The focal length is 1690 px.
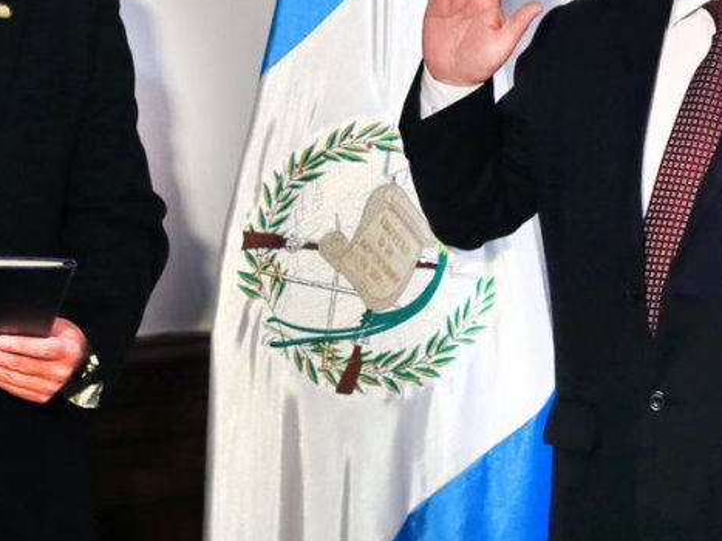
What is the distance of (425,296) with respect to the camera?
280 centimetres

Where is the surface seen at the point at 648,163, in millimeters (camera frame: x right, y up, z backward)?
(361, 135, -2124)

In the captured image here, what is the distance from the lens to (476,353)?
9.26ft

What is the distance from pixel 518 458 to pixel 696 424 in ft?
2.77

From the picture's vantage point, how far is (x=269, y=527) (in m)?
2.87

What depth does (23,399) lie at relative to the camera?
2.15 m

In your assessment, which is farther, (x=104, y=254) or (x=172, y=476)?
(x=172, y=476)

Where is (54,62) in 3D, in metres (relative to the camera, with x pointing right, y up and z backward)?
(-0.41, 0.28, -2.27)

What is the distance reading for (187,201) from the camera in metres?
3.33

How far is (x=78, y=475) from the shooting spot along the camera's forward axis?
7.41 ft

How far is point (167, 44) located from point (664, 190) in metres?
1.47

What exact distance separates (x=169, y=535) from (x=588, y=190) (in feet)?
4.81

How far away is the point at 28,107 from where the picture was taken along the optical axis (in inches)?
87.4

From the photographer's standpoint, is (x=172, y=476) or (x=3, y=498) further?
(x=172, y=476)

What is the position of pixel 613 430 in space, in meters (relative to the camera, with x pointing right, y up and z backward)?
(0.31, -0.20, -2.09)

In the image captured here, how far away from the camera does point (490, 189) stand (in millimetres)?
2228

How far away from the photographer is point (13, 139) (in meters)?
2.20

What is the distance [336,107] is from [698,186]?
930mm

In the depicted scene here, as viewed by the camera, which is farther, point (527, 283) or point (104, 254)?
point (527, 283)

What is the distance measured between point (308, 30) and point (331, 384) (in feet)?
1.99

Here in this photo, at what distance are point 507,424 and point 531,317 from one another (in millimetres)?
182
